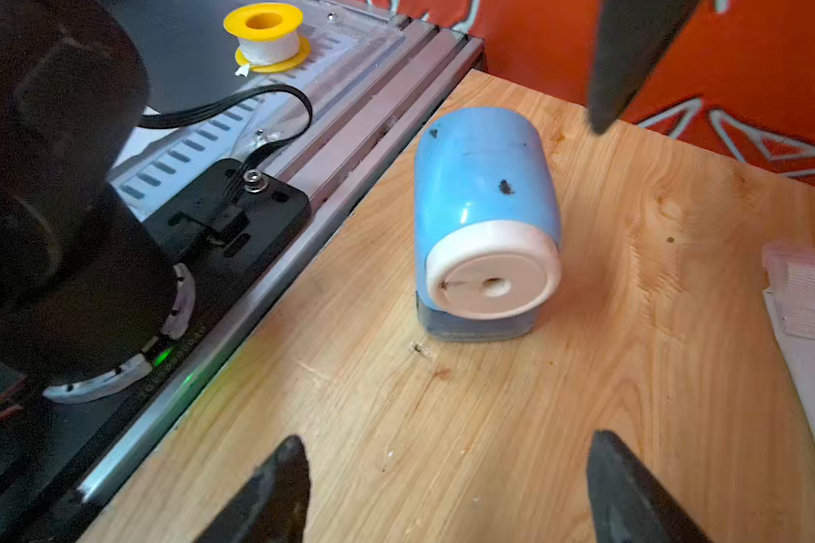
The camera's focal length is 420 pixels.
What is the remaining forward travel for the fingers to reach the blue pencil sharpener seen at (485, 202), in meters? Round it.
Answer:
0.07 meters
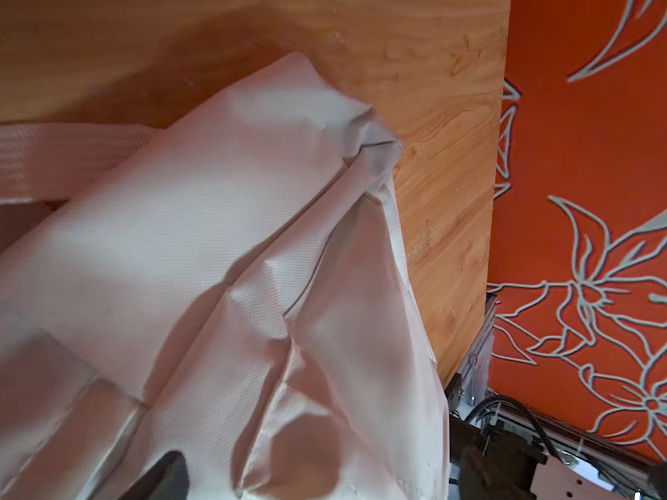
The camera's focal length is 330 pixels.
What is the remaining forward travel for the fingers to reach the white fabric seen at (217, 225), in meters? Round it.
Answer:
0.08 meters
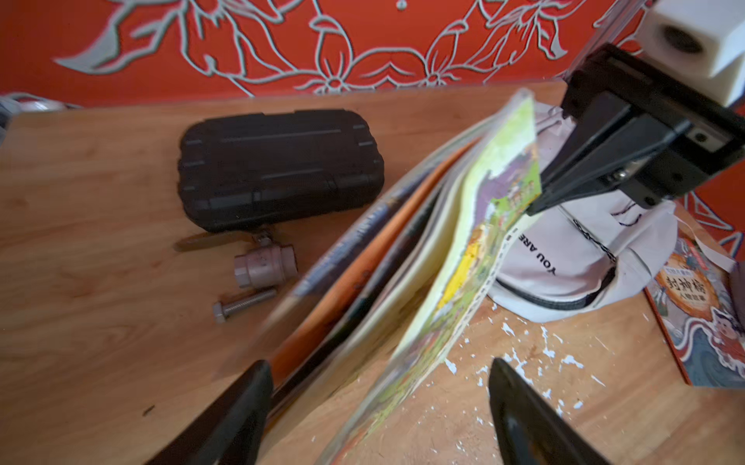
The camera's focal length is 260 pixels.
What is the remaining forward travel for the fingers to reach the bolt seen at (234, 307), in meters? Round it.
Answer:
0.16 meters
